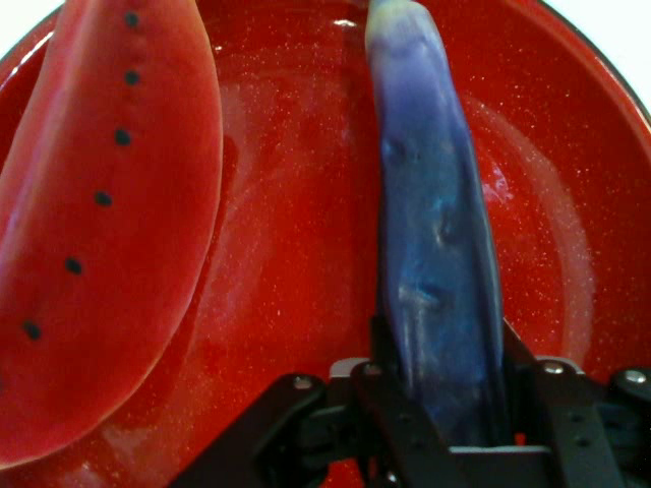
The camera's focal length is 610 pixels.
point (490, 176) ↔ the long purple toy eggplant @ (437, 254) distance ... 7.7 cm
distance from camera to the red toy watermelon slice @ (102, 224) ... 16.6 cm
the long purple toy eggplant @ (437, 254) depth value ... 16.2 cm
Euclidean distance the red toy watermelon slice @ (102, 224) to point (409, 60) ... 9.8 cm
point (260, 204)–point (580, 277) distance ... 11.6 cm
